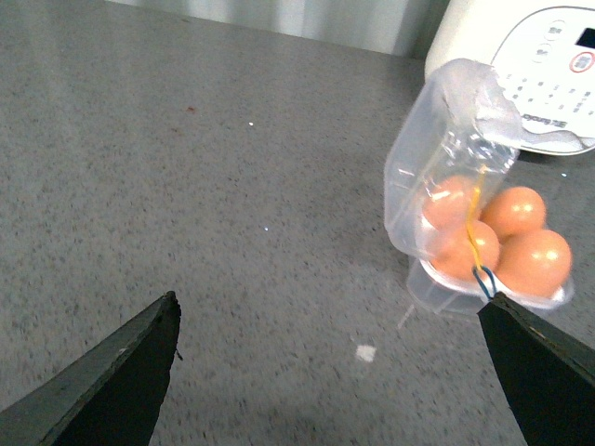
### Pick the nearer of point [139, 47] and point [265, 288]. Answer in a sentence.
Point [265, 288] is nearer.

### Depth reading at point [455, 342]? Roughly is fine. Tell me briefly.
Looks like 24 centimeters.

### Which of these is closer to the viewer: point [291, 353] or point [575, 190]? Answer in a sentence.
Point [291, 353] is closest.

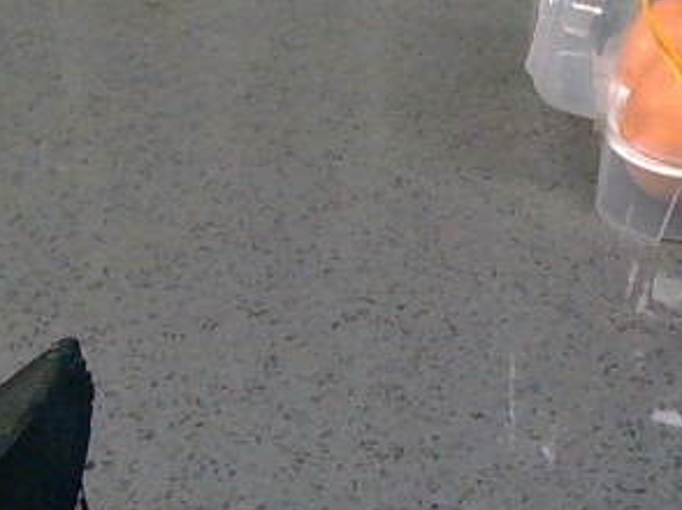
### Pick the nearer of point [281, 244] and point [404, 142]. Answer in a sentence.
Point [281, 244] is nearer.

### Depth reading at point [328, 244]? Roughly is fine. Tell me briefly.
Looks like 32 centimeters.

### Which of these is closer to the viewer: point [516, 272] or point [316, 38]? Answer in a sentence.
Point [516, 272] is closest.

